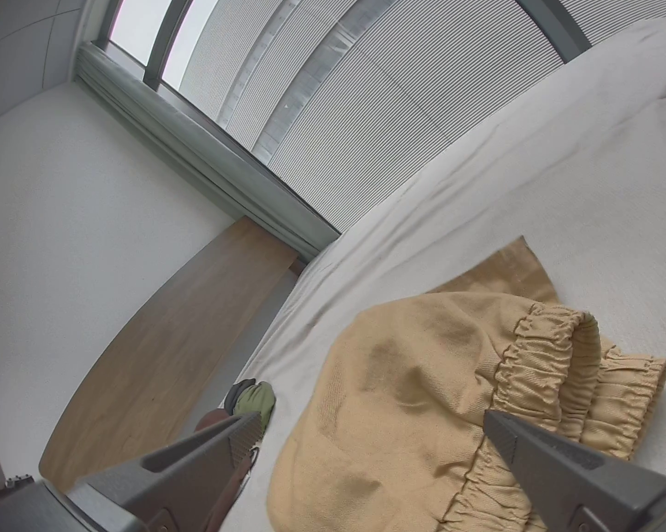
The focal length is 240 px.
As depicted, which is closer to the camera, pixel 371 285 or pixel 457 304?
pixel 457 304

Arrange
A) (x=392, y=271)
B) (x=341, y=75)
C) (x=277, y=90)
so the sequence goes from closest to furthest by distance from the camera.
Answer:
(x=392, y=271)
(x=341, y=75)
(x=277, y=90)

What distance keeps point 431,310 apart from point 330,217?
118.2cm

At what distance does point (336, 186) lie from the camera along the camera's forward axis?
1.182 metres

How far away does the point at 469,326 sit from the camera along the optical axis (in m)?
0.104

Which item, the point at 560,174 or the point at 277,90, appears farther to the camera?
the point at 277,90

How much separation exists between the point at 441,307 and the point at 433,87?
1046mm

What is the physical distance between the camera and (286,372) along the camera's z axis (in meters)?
0.456

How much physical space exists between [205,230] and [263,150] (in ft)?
1.714

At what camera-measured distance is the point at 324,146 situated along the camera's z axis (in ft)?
3.596

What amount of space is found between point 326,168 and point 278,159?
276 mm

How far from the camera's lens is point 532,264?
128 millimetres

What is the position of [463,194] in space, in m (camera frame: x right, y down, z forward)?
(0.216, -0.127, 0.362)

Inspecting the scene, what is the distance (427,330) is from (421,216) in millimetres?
363

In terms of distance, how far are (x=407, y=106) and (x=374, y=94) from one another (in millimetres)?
150

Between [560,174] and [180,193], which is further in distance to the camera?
[180,193]

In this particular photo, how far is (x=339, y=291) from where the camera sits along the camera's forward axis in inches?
20.81

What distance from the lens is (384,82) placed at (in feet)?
2.799

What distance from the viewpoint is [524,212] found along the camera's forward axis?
20.1cm

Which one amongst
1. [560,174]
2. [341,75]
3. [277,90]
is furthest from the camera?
[277,90]

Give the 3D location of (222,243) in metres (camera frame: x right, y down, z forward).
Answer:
(-0.556, -0.118, 1.180)

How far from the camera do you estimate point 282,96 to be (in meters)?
1.038

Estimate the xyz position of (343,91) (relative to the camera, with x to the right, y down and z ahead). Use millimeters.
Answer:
(21, -762, 931)
